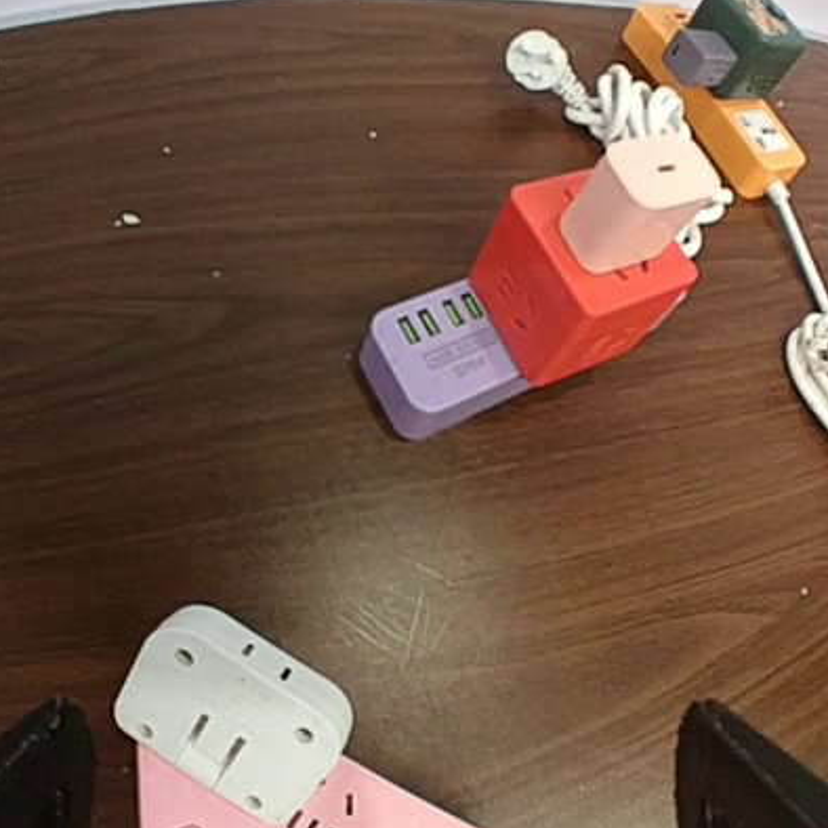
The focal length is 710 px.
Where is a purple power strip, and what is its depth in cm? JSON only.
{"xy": [436, 362], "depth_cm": 28.5}
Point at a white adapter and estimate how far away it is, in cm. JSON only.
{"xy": [225, 707], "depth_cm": 18.5}
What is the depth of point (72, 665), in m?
0.240
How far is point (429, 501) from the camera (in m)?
0.292
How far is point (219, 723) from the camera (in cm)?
18.6
